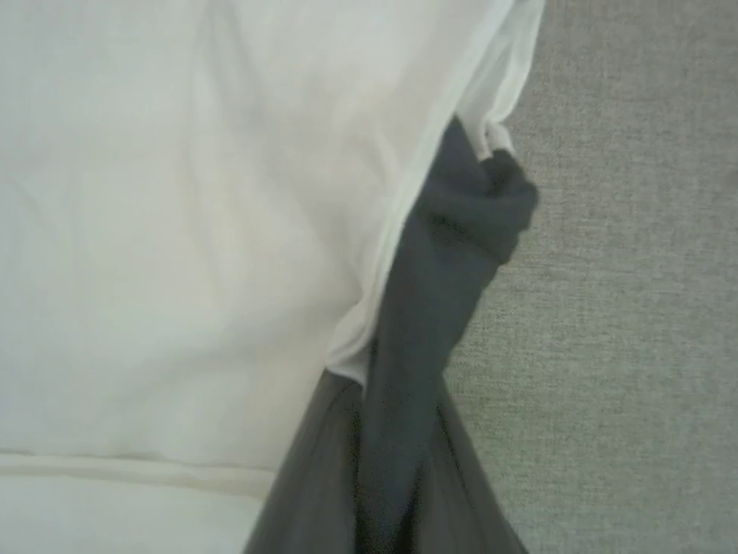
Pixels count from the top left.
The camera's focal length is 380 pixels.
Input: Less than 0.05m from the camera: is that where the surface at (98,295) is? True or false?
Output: False.
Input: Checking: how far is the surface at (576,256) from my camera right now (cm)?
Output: 11.5cm.
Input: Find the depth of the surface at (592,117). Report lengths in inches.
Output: 4.5in.
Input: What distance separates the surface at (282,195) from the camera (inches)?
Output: 4.6in.
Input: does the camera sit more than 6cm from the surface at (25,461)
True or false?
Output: True.
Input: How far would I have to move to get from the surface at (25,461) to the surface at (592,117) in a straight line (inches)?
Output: 8.3in.
